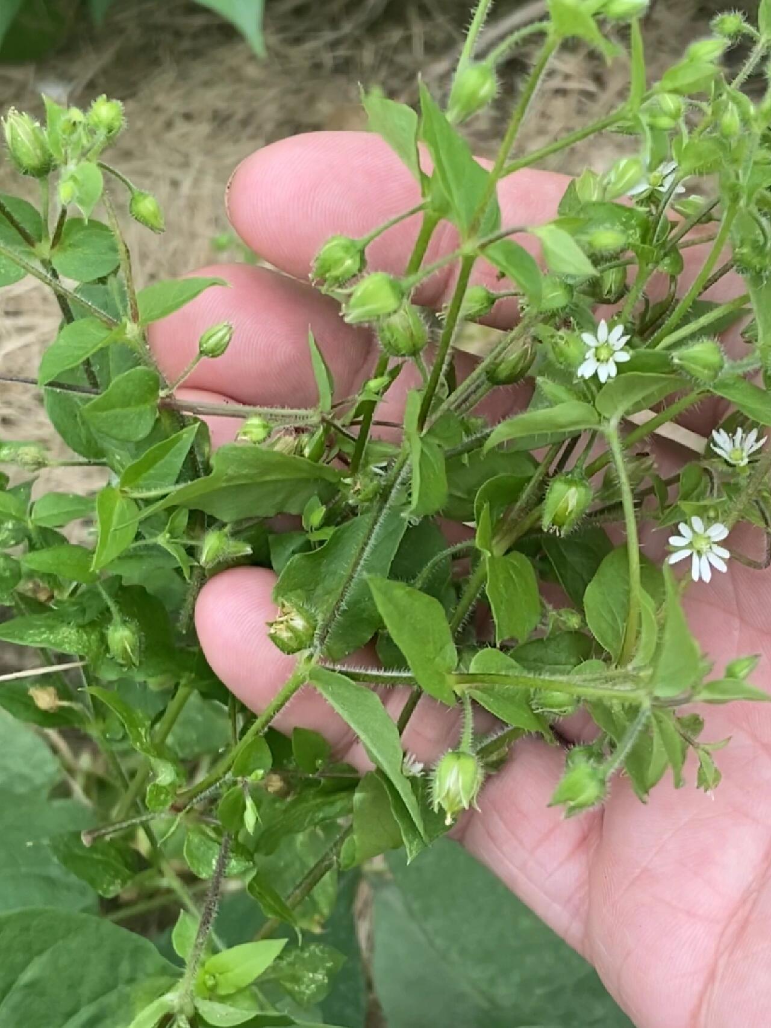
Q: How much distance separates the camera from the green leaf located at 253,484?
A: About 23.2 centimetres
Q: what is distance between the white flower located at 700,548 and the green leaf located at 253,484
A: About 6.7 centimetres
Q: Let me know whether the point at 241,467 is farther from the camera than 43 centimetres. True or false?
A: False
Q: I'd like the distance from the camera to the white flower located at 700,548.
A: About 23.5 centimetres
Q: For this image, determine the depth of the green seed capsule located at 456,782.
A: About 21.0 centimetres
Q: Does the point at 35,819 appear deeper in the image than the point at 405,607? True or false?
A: True
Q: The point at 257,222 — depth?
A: About 27.0 centimetres
